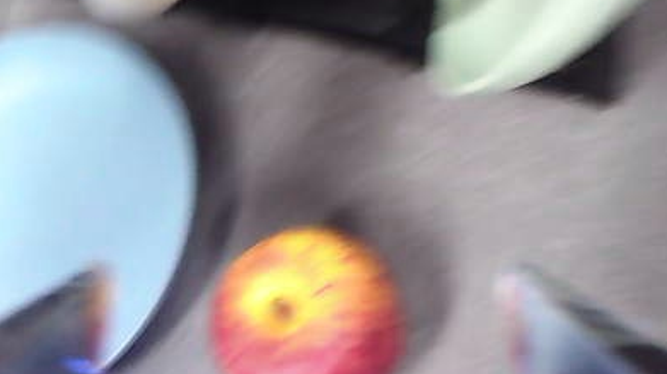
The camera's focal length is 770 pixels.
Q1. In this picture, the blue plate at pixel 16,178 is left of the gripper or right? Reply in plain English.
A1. Relative to the end effector, the blue plate at pixel 16,178 falls on the left.

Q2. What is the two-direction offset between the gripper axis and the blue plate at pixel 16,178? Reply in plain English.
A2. Aligning the claw with the blue plate at pixel 16,178 in the tool frame takes 0.16 m left and 0.10 m down.

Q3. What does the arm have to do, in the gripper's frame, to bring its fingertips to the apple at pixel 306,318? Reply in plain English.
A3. Along the gripper's own axes, the apple at pixel 306,318 is offset from the fingertips by 0.00 m left, 0.09 m down and 0.12 m forward.

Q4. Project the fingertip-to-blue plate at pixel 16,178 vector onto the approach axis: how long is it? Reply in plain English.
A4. The gripper's remaining advance to be level with the blue plate at pixel 16,178 is 0.26 m.

